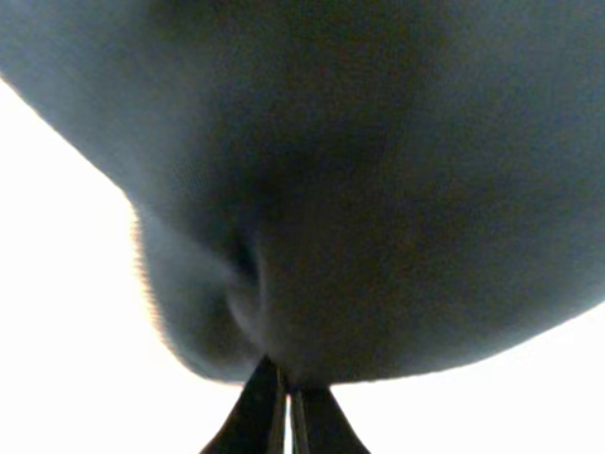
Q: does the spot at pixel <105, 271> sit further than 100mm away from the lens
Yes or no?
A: Yes
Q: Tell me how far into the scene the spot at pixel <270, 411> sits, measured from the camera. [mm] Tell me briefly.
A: 66mm.
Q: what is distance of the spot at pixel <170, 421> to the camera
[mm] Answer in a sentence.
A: Its depth is about 184mm.
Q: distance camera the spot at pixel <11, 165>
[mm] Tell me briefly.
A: Roughly 145mm.
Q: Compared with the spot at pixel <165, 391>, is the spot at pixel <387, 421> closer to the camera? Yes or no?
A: Yes
